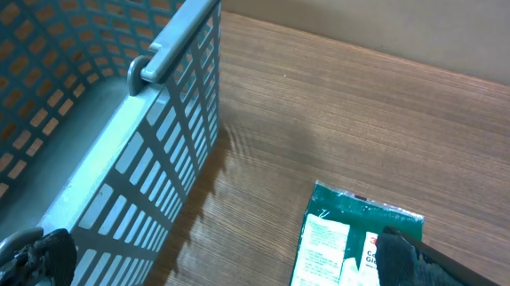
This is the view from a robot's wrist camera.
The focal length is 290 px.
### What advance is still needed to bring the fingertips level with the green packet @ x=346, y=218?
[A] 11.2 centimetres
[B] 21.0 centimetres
B

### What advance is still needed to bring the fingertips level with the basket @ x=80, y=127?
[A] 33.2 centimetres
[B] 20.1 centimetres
A

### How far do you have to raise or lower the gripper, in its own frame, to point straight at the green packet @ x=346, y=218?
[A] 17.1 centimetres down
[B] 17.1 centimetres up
A

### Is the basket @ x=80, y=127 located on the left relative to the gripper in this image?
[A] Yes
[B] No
A

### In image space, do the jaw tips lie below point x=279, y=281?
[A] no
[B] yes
A

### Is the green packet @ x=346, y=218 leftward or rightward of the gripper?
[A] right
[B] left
A

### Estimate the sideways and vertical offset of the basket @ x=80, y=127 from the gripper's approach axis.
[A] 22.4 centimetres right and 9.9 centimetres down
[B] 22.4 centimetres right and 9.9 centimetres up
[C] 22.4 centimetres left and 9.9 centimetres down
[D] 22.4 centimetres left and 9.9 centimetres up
C

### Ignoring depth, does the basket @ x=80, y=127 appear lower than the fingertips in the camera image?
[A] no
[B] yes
A

